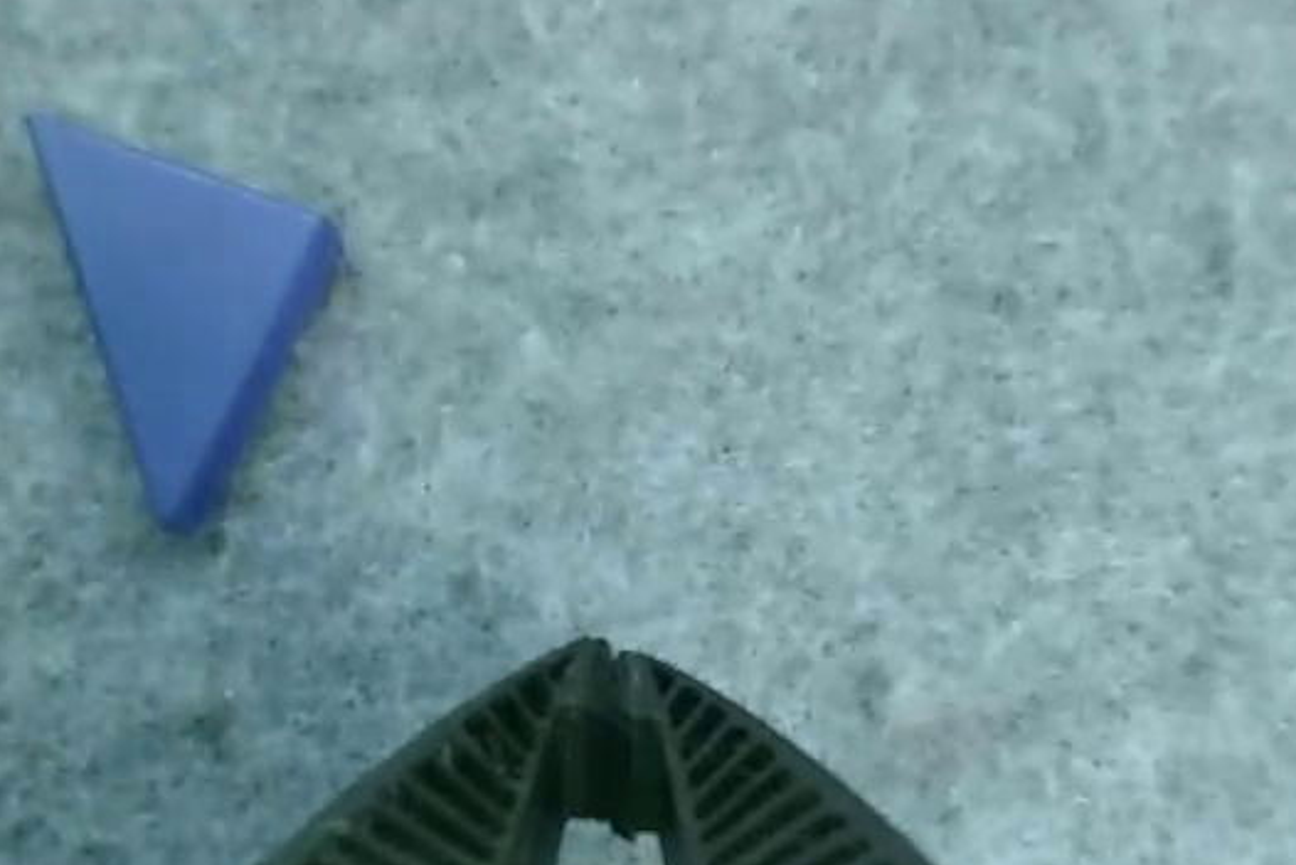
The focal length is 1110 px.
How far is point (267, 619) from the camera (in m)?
0.15
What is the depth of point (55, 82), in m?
0.17
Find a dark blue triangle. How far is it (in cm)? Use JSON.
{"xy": [178, 304], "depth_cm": 14.8}
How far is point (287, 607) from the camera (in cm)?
14.7
